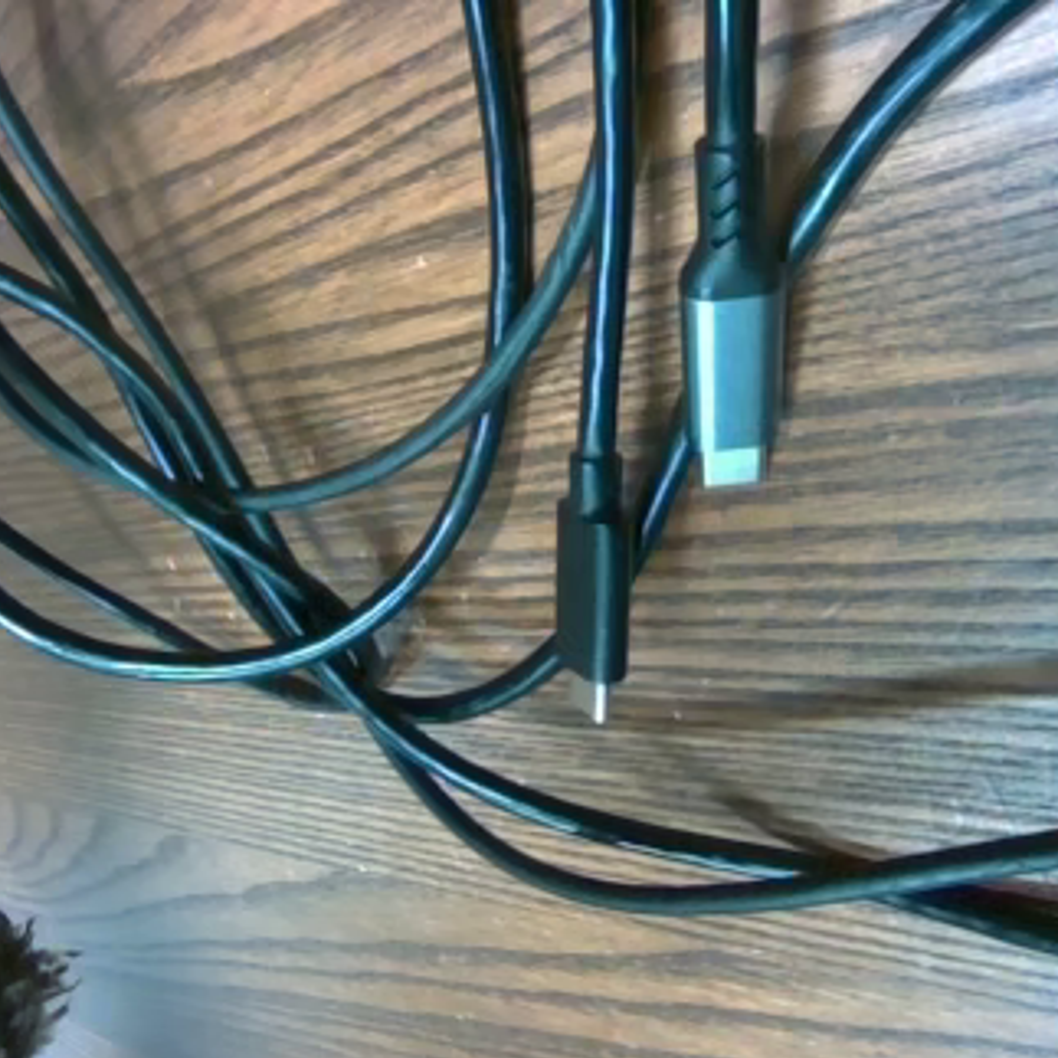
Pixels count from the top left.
> How long is the small plug at x=732, y=280 in actual size (cm)? Roughly is fine.
around 4 centimeters
> What width must the gripper clear to close on the small plug at x=732, y=280 (cm)? Roughly is fine.
The small plug at x=732, y=280: about 1 centimeter.
> Depth reading at the small plug at x=732, y=280 (cm)? Roughly is fine.
The small plug at x=732, y=280 sits about 11 centimeters away.
